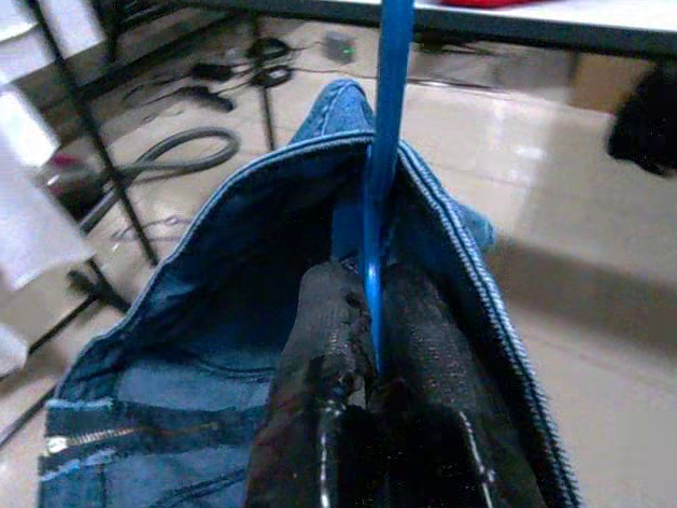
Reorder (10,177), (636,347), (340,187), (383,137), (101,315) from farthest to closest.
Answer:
(101,315) > (636,347) > (10,177) > (340,187) > (383,137)

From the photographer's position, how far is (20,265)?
783mm

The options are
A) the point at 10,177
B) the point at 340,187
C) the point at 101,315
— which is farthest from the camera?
the point at 101,315

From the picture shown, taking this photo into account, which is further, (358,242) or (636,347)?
(636,347)

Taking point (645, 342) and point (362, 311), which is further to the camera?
point (645, 342)

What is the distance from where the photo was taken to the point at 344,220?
103mm

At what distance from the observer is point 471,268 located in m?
0.078

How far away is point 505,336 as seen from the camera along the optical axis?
73mm

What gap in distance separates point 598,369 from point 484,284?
935mm

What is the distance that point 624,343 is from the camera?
87.6cm

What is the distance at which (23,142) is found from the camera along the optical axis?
2.188 feet

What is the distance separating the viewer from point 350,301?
7.4 cm

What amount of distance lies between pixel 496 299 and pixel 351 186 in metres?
0.043

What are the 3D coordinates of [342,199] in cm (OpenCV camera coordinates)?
(0.1, -1.3, 10.4)

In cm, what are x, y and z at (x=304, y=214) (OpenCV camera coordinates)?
(-0.9, -1.0, 11.4)

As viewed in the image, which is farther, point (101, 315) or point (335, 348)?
point (101, 315)

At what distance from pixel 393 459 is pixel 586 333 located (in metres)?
0.985

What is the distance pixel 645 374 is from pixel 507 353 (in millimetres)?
970

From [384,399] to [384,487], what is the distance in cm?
1.2

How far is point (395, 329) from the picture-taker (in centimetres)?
6.9

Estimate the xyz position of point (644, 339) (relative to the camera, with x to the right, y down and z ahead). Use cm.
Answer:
(61.7, 17.3, 87.9)

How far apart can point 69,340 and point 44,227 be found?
14.39 inches

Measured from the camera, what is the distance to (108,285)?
40.48 inches
